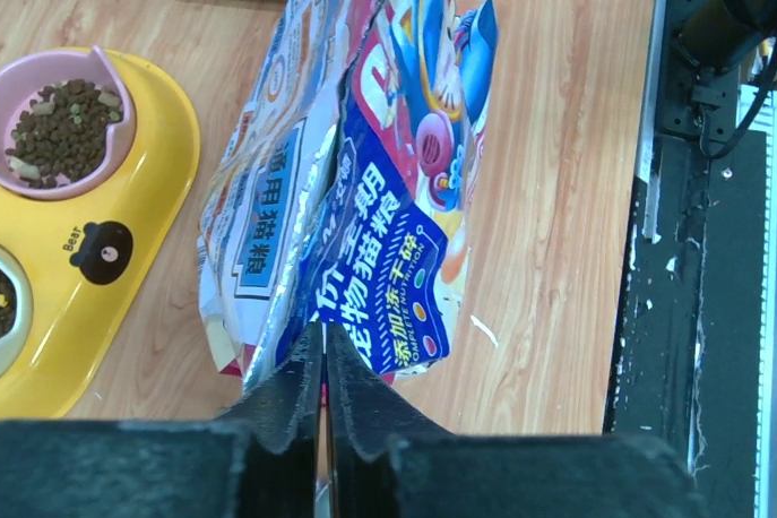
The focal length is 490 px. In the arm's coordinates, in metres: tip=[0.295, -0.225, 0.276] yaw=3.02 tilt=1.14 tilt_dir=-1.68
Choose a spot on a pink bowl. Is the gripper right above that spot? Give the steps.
Pink bowl: at (45, 68)
Where the gripper would land: (333, 376)
Gap right in the picture ≈ -0.245 m
Gap up in the picture ≈ 0.251 m
Picture right, in the arm's axes = (cos(yaw), sin(yaw)) = (cos(3.02), sin(3.02)) = (-0.993, 0.121)
Picture up, in the arm's axes = (-sin(yaw), cos(yaw)) = (-0.121, -0.993)
Move = gap right × picture right + gap up × picture up = -0.245 × (-0.993, 0.121) + 0.251 × (-0.121, -0.993) = (0.213, -0.279) m
Target = tip + move = (0.295, -0.225) + (0.213, -0.279) = (0.508, -0.504) m
Distance to move = √(0.213² + (-0.279)²) = 0.351 m
Lined up (within 0.02 m)? 0.351 ≥ 0.02, so no
